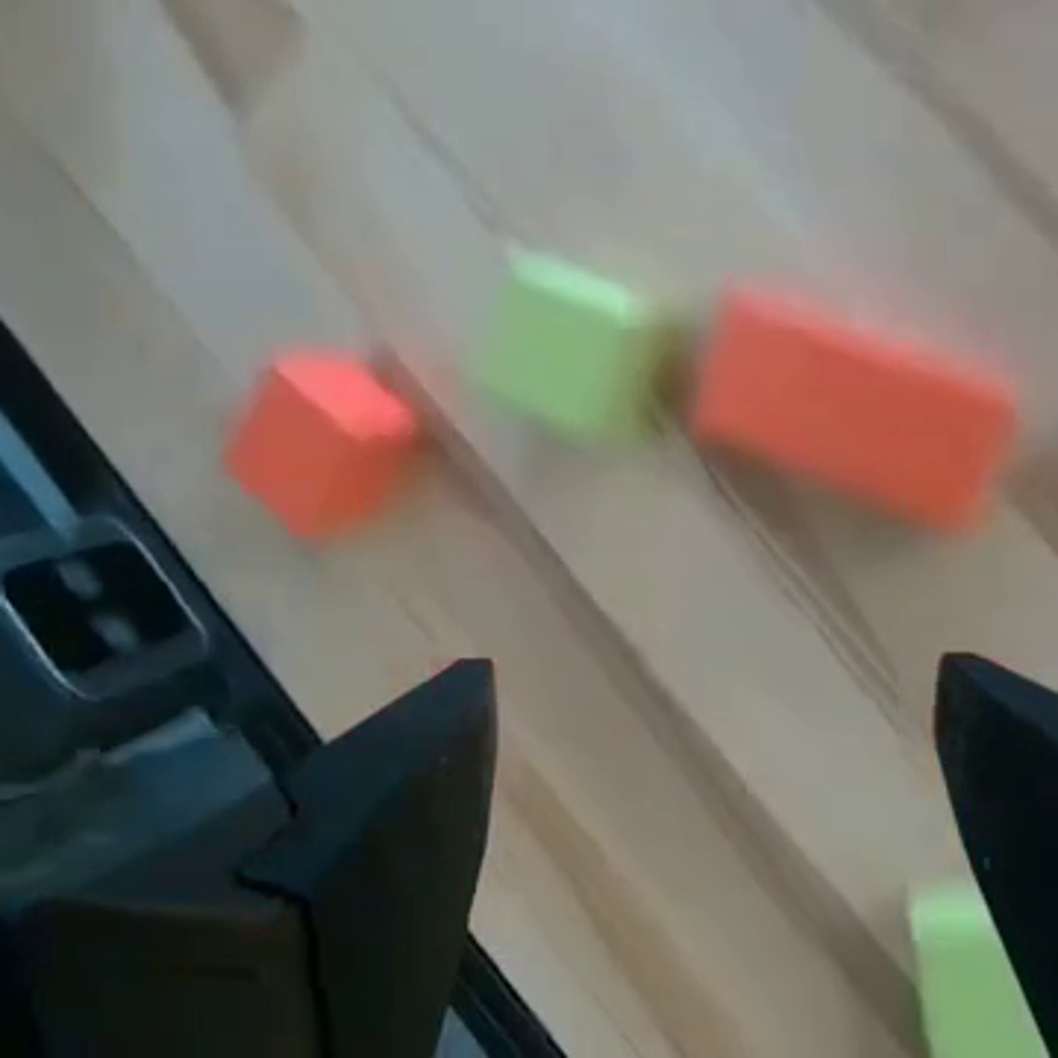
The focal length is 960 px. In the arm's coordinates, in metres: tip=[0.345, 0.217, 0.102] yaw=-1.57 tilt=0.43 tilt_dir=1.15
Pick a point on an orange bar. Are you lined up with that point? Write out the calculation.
Orange bar: pixel (853, 407)
Spot straight below the gripper: (879, 532)
Error right in the image ≈ -0.004 m
Error up in the image ≈ 0.028 m
Image right, in the arm's axes = (cos(yaw), sin(yaw)) = (cos(-1.57), sin(-1.57)) = (0.001, -1.000)
Image up, in the arm's axes = (-sin(yaw), cos(yaw)) = (1.000, 0.001)
Move = error right × image right + error up × image up = -0.004 × (0.001, -1.000) + 0.028 × (1.000, 0.001) = (0.028, 0.004) m
Target = tip + move = (0.345, 0.217) + (0.028, 0.004) = (0.373, 0.221) m
Distance to move = √(0.028² + 0.004²) = 0.028 m
Lined up (within 0.02 m)? 0.028 ≥ 0.02, so no
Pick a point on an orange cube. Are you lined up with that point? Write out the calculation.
Orange cube: pixel (318, 442)
Spot straight below the gripper: (879, 532)
Error right in the image ≈ -0.121 m
Error up in the image ≈ 0.018 m
Image right, in the arm's axes = (cos(yaw), sin(yaw)) = (cos(-1.57), sin(-1.57)) = (0.001, -1.000)
Image up, in the arm's axes = (-sin(yaw), cos(yaw)) = (1.000, 0.001)
Move = error right × image right + error up × image up = -0.121 × (0.001, -1.000) + 0.018 × (1.000, 0.001) = (0.018, 0.121) m
Target = tip + move = (0.345, 0.217) + (0.018, 0.121) = (0.363, 0.338) m
Distance to move = √(0.018² + 0.121²) = 0.122 m
Lined up (within 0.02 m)? 0.122 ≥ 0.02, so no
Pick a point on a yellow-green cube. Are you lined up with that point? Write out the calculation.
Yellow-green cube: pixel (568, 345)
Spot straight below the gripper: (879, 532)
Error right in the image ≈ -0.058 m
Error up in the image ≈ 0.040 m
Image right, in the arm's axes = (cos(yaw), sin(yaw)) = (cos(-1.57), sin(-1.57)) = (0.001, -1.000)
Image up, in the arm's axes = (-sin(yaw), cos(yaw)) = (1.000, 0.001)
Move = error right × image right + error up × image up = -0.058 × (0.001, -1.000) + 0.040 × (1.000, 0.001) = (0.040, 0.058) m
Target = tip + move = (0.345, 0.217) + (0.040, 0.058) = (0.385, 0.275) m
Distance to move = √(0.040² + 0.058²) = 0.070 m
Lined up (within 0.02 m)? 0.070 ≥ 0.02, so no
